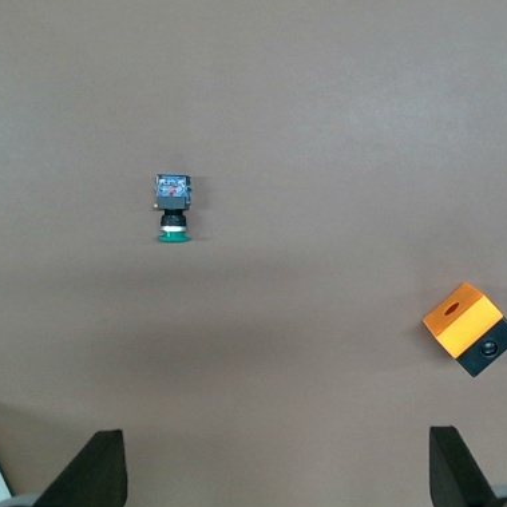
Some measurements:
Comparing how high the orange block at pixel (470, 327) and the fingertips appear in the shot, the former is higher.
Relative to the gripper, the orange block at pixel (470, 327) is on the right.
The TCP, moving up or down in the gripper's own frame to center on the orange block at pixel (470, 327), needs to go 0.073 metres down.
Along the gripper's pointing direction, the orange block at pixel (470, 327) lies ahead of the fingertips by 0.396 metres.
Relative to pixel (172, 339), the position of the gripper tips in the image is lower.
